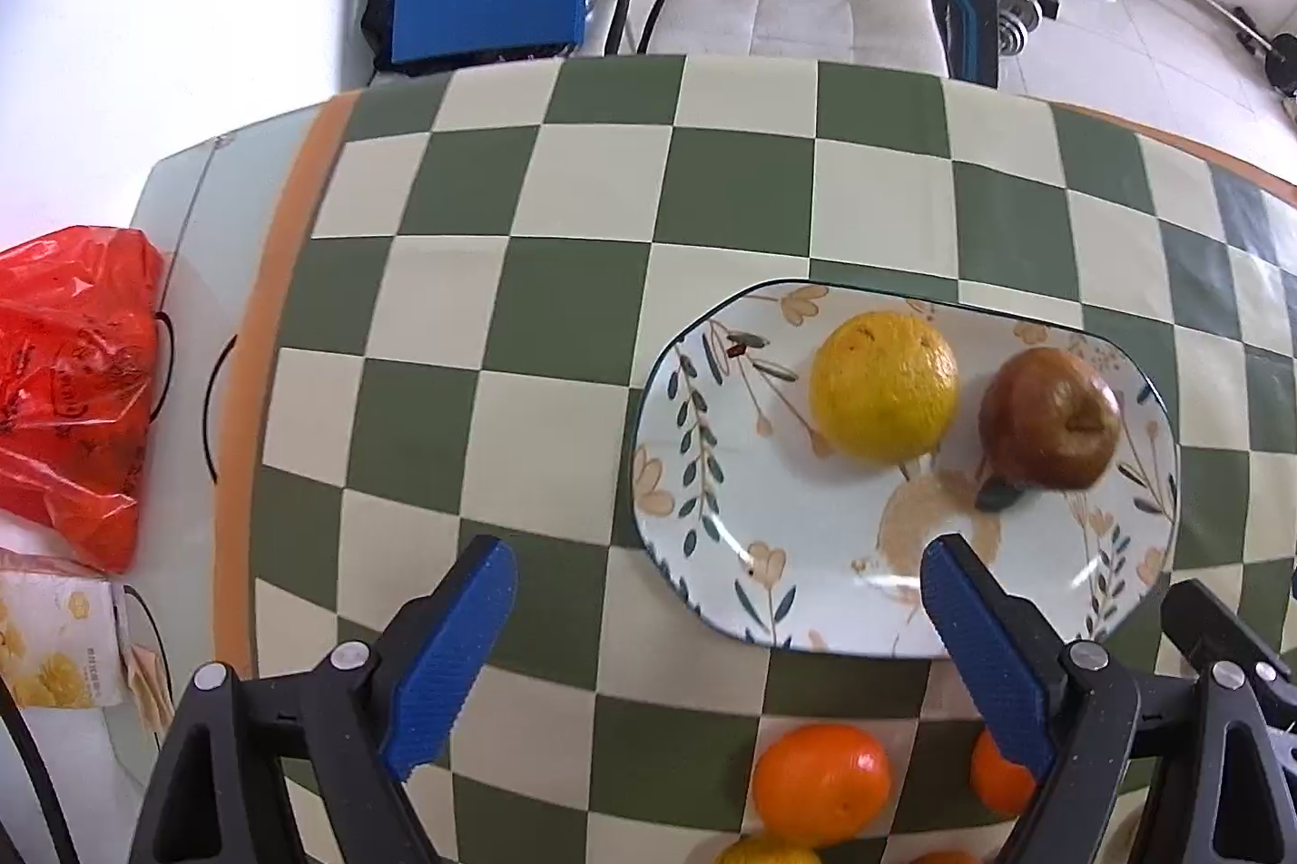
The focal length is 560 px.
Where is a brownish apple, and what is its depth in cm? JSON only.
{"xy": [1051, 417], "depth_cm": 18.9}
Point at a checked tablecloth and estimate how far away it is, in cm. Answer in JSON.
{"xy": [493, 203], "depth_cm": 28.4}
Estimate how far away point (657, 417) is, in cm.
23.3
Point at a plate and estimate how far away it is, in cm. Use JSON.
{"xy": [711, 539], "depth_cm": 23.5}
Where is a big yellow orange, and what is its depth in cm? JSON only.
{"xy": [883, 385], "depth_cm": 19.2}
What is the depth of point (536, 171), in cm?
28.7
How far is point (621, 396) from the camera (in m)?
0.261
